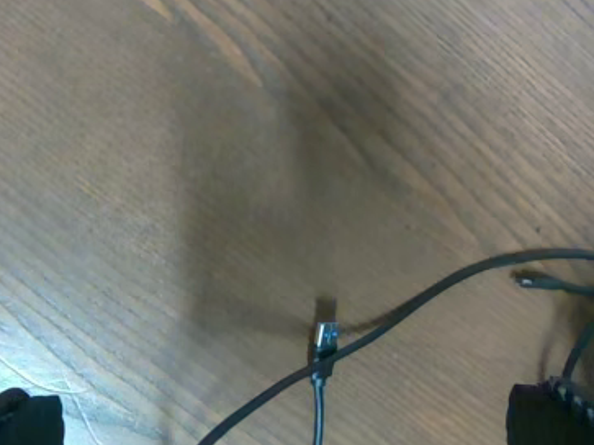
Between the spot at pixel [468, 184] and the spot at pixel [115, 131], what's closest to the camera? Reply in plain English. In the comparison between the spot at pixel [468, 184] and the spot at pixel [115, 131], the closer to the camera is the spot at pixel [115, 131].
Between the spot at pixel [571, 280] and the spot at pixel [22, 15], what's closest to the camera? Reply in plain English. In the comparison between the spot at pixel [571, 280] and the spot at pixel [22, 15], the closer to the camera is the spot at pixel [22, 15].
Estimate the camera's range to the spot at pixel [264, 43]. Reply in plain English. The estimated depth of the spot at pixel [264, 43] from the camera is 30.5 centimeters.
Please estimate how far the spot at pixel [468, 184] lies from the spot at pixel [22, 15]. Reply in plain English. Going straight from the spot at pixel [468, 184] to the spot at pixel [22, 15] covers 26.7 centimeters.
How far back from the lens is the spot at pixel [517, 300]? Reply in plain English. The distance between the lens and the spot at pixel [517, 300] is 32.5 centimeters.
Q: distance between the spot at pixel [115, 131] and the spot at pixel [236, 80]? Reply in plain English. The 3D distance between the spot at pixel [115, 131] and the spot at pixel [236, 80] comes to 7.2 centimeters.
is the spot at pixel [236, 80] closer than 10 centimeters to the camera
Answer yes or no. no
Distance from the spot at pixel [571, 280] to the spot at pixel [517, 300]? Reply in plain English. Measured in 3D, the distance from the spot at pixel [517, 300] to the spot at pixel [571, 280] is 4.3 centimeters.
